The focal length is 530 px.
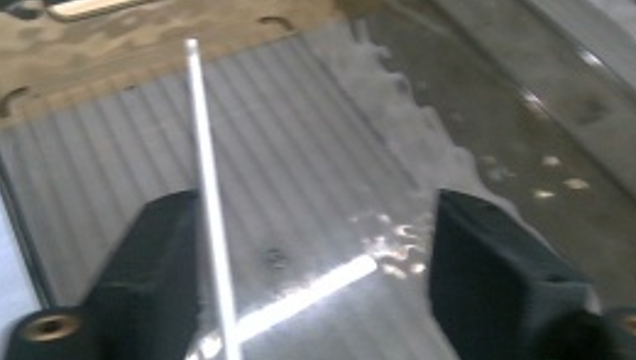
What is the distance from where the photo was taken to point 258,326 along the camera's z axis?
0.187 meters

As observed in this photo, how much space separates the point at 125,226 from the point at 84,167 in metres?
0.034

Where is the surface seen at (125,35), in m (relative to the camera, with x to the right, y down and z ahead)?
(-0.089, -0.067, 0.239)

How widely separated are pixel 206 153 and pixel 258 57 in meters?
0.065

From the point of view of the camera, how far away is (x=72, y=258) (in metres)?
0.189

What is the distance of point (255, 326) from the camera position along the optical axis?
18.7 cm

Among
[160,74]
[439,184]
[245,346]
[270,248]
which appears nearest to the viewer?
[245,346]

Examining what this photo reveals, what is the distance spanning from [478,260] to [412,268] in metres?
0.129

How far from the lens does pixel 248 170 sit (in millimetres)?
226

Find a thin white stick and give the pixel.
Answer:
[211,236]

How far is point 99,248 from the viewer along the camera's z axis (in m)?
0.193

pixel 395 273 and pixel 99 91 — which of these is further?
pixel 99 91

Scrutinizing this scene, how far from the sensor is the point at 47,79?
0.231 metres

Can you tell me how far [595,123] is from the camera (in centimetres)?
19.4

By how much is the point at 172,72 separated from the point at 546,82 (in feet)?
0.526

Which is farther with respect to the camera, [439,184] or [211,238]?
[439,184]

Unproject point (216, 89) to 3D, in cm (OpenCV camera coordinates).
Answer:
(-4.8, -4.3, 24.8)

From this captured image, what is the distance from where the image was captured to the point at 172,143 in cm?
22.7
